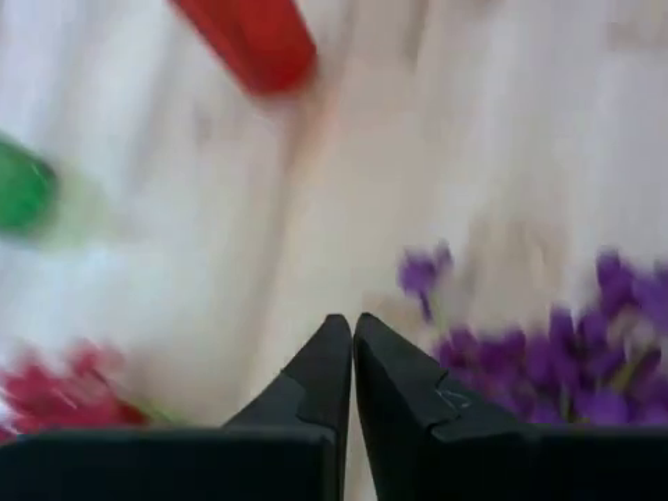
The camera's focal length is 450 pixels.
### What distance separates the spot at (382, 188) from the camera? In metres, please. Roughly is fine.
Estimated at 0.24 metres.

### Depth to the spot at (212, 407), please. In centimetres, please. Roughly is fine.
The depth is 24 centimetres.

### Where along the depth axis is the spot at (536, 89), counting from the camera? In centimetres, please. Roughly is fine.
It's roughly 23 centimetres from the lens.

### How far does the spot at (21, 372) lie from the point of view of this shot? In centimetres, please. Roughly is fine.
The depth is 23 centimetres.

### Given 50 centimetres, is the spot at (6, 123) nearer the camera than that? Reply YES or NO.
YES

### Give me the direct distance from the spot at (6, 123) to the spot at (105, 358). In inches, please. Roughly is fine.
Roughly 9 inches in a straight line.

